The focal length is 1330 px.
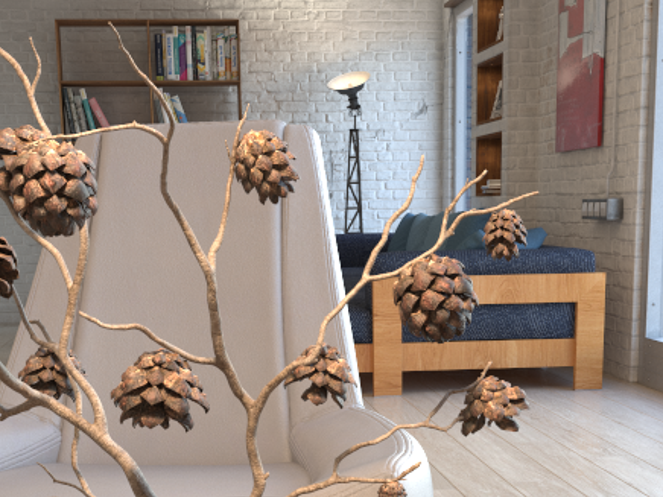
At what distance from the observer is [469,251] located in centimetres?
612

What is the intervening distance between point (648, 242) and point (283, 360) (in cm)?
423

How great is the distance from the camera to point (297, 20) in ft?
34.9

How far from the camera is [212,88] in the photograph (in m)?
10.6

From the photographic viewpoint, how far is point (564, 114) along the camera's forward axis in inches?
290

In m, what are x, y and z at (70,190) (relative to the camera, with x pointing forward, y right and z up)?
(0.59, -0.11, 0.02)

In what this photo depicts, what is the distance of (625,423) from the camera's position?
5.17 metres

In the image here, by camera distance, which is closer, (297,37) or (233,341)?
(233,341)

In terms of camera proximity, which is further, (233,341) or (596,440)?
(596,440)

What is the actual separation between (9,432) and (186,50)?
821 cm

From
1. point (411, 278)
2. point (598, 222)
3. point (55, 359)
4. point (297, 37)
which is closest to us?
point (411, 278)

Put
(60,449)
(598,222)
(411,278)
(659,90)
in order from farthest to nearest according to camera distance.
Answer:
(598,222) > (659,90) > (60,449) > (411,278)

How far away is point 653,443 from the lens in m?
4.73

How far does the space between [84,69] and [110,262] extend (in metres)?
8.27

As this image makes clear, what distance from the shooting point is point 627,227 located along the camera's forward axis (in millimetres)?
6431

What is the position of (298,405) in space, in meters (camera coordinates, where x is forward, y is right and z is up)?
(2.27, -0.06, -0.27)

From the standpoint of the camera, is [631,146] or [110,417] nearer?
[110,417]

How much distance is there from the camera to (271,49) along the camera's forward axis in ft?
34.8

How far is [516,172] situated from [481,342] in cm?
216

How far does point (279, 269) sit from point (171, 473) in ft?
1.44

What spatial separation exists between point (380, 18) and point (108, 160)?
8387 millimetres

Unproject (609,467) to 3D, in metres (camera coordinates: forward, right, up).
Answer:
(4.29, 0.91, -0.71)

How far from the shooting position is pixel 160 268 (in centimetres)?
241
